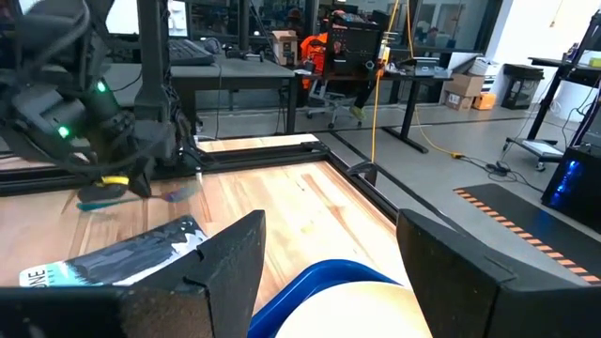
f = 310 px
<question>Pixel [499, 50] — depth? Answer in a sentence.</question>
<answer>Its depth is about 4.91 m.</answer>
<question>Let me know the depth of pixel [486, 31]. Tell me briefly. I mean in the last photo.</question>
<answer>About 4.94 m.</answer>
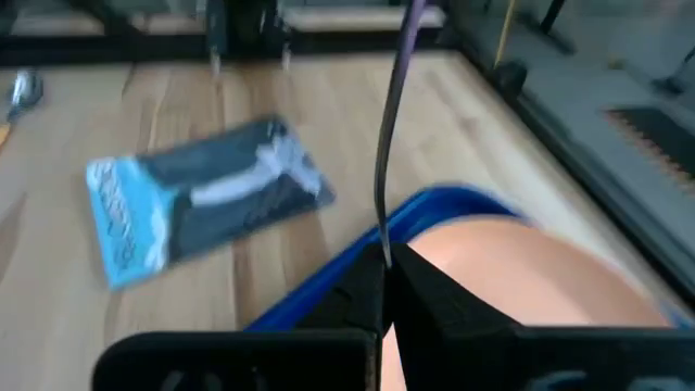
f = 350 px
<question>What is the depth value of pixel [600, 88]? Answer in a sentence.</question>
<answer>It's 2.44 m away.</answer>
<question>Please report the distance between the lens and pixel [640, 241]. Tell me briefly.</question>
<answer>Estimated at 0.37 m.</answer>
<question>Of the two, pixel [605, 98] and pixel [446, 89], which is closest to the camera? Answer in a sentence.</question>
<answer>Pixel [446, 89] is nearer.</answer>
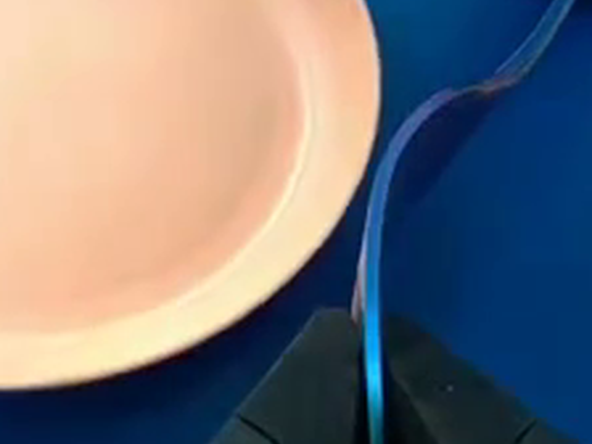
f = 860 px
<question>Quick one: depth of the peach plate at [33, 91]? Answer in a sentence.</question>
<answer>Its depth is about 0.34 m.</answer>
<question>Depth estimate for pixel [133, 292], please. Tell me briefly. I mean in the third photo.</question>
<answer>Around 0.31 m.</answer>
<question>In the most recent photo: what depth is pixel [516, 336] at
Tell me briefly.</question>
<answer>Maybe 0.32 m.</answer>
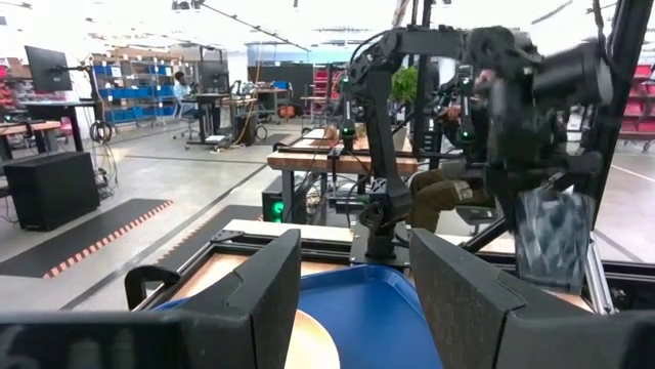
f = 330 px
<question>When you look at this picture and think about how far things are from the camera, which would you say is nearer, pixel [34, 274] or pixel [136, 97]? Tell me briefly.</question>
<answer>Pixel [34, 274], it seems.</answer>
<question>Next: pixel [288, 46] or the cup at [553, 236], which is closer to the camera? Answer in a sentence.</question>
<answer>The closer one is the cup at [553, 236].</answer>
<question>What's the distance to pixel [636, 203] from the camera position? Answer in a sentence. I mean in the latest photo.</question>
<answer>Pixel [636, 203] sits about 3.44 m away.</answer>
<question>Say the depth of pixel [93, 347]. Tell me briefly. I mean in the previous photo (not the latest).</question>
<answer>Around 0.28 m.</answer>
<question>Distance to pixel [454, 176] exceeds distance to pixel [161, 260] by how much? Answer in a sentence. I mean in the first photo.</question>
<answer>Pixel [454, 176] sits 2.33 m further back.</answer>
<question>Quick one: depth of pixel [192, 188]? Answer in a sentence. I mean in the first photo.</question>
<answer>It's roughly 0.61 m from the lens.</answer>
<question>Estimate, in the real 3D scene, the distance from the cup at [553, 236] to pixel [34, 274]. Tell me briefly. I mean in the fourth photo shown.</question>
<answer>Roughly 2.84 m in a straight line.</answer>
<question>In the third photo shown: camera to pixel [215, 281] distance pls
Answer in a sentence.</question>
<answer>It's about 0.31 m away.</answer>
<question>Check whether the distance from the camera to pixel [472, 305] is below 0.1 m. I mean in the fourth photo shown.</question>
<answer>Yes</answer>
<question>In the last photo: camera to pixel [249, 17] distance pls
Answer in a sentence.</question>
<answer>Pixel [249, 17] sits about 5.09 m away.</answer>
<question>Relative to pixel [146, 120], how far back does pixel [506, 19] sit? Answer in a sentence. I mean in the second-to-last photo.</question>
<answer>Depth difference is 0.05 m.</answer>
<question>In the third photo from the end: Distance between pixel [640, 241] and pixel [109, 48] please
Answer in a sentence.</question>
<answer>My estimate is 0.73 m.</answer>
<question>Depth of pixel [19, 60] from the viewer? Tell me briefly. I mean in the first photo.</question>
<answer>0.32 m or so.</answer>
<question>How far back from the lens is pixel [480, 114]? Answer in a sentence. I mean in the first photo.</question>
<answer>The depth is 4.97 m.</answer>
